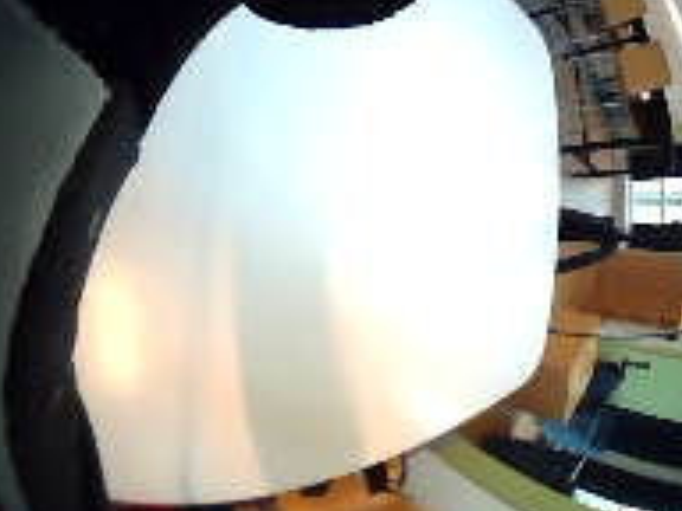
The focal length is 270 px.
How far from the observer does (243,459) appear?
196 mm

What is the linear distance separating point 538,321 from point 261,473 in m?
0.483

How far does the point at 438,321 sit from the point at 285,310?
0.169 metres

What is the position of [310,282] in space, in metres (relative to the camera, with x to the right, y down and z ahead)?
(-0.024, 0.021, 0.214)

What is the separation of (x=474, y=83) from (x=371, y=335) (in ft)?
1.097

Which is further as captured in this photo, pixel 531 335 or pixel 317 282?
pixel 531 335

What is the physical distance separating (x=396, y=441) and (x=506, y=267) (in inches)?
10.73

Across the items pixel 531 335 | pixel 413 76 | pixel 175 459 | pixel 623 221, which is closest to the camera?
pixel 175 459

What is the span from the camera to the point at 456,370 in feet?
0.979

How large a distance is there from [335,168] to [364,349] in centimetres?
16.2

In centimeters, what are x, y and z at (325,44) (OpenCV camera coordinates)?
(-2.0, -18.7, 20.0)

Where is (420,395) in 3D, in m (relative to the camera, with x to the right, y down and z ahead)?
(0.087, 0.161, 0.275)

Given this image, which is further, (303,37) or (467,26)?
(467,26)

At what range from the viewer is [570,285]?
2.161 metres

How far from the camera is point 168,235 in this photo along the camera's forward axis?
168 millimetres

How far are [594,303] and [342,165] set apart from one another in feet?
11.624

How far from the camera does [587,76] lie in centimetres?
191.0

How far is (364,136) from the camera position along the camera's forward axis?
0.737 ft

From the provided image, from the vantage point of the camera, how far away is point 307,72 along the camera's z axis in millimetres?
197

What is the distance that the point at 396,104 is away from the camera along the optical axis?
0.775 feet

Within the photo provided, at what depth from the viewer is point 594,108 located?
2.023 m

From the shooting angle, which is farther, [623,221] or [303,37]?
[623,221]

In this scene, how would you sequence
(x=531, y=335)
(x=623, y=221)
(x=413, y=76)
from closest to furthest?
(x=413, y=76), (x=531, y=335), (x=623, y=221)
